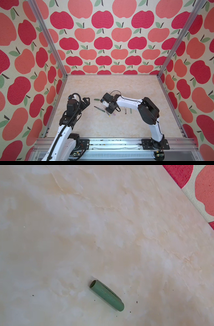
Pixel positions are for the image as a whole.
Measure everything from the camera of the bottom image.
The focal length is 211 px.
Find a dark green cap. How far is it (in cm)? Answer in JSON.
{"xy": [106, 296], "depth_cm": 28.6}
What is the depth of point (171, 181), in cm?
52.8
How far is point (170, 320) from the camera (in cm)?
38.6
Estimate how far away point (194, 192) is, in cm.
60.5
